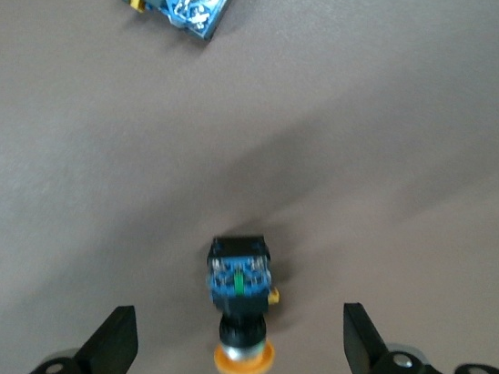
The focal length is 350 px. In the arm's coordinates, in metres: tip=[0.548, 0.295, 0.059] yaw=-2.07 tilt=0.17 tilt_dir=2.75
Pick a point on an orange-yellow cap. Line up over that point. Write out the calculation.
Orange-yellow cap: pixel (244, 365)
Going straight down, the gripper lands at: (242, 270)
Offset right in the picture ~ 0.000 m
Offset up in the picture ~ -0.063 m
Picture right, in the arm's axes = (cos(yaw), sin(yaw)) = (cos(-2.07), sin(-2.07)) = (-0.479, -0.878)
Picture up, in the arm's axes = (-sin(yaw), cos(yaw)) = (0.878, -0.479)
Move = offset right * picture right + offset up * picture up = 0.000 * (-0.479, -0.878) + (-0.063) * (0.878, -0.479) = (-0.055, 0.030) m
Target = tip + move = (0.548, 0.295) + (-0.055, 0.030) = (0.493, 0.325) m
Length of the move = sqrt((-0.055)**2 + 0.030**2) = 0.063 m
Lined up before the move (within 0.02 m)? 0.063 >= 0.02, so no
